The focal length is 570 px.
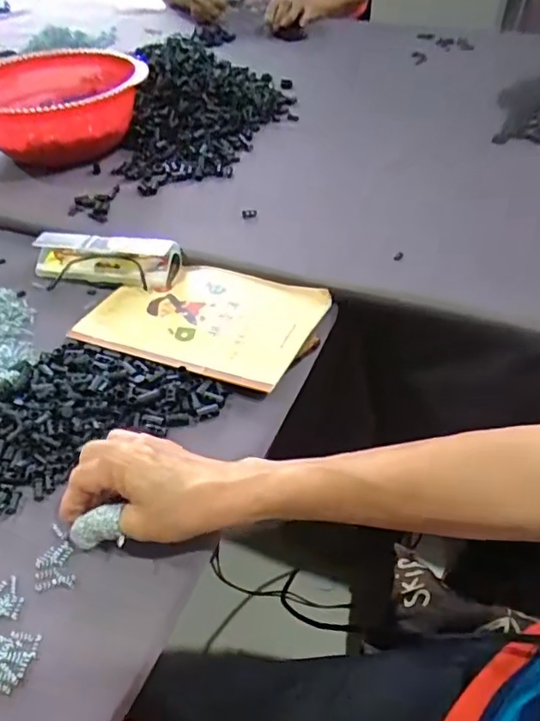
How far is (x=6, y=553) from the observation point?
37.5 cm

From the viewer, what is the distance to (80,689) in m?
0.306

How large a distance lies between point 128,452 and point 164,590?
0.091 metres

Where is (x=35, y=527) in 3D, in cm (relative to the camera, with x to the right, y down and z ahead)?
(-16.6, 11.8, 39.2)

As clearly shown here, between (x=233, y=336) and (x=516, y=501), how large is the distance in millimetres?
278

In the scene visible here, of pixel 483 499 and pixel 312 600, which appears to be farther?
pixel 312 600

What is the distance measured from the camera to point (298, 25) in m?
1.231

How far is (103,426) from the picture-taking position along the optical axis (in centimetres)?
45.2

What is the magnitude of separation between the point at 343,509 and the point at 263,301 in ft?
0.871

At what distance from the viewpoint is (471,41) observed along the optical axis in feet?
3.733

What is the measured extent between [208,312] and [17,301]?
0.202 m

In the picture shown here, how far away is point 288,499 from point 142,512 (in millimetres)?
90

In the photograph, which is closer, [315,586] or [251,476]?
[251,476]

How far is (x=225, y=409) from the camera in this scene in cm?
46.7

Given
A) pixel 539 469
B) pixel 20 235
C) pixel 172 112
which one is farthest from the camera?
pixel 172 112

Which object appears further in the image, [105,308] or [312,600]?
[312,600]

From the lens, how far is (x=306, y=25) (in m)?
1.237

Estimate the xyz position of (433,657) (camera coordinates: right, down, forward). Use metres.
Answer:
(0.117, 0.213, 0.396)

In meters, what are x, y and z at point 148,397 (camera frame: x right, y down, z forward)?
(-0.100, 0.031, 0.467)

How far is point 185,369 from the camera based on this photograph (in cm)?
48.9

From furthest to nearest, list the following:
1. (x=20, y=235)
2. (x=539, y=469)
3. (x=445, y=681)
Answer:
1. (x=20, y=235)
2. (x=445, y=681)
3. (x=539, y=469)

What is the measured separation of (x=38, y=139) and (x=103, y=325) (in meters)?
0.334

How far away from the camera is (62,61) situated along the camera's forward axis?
2.836ft
